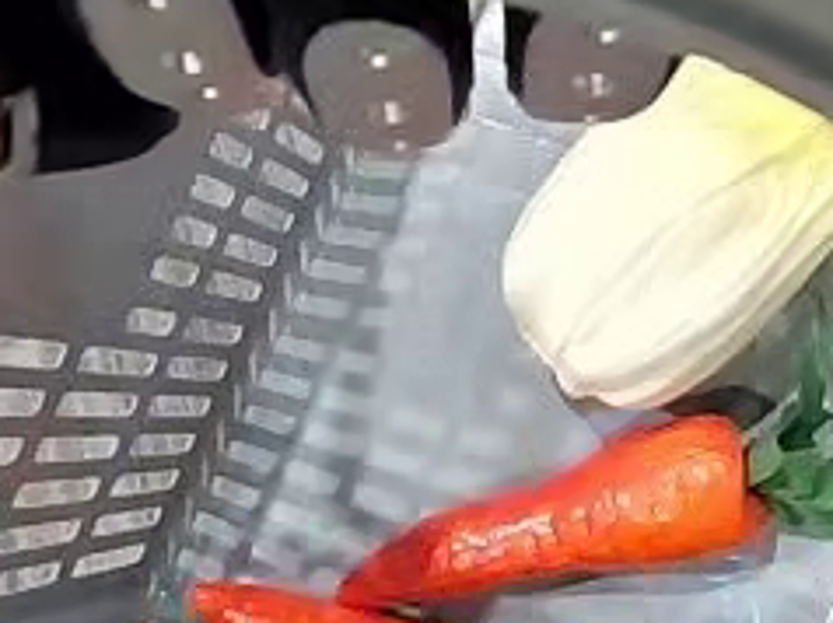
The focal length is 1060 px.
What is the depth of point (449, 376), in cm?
36.3
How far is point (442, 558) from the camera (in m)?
0.323
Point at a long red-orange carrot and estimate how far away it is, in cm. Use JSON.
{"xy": [656, 498], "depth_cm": 29.7}
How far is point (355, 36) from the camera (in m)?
0.081
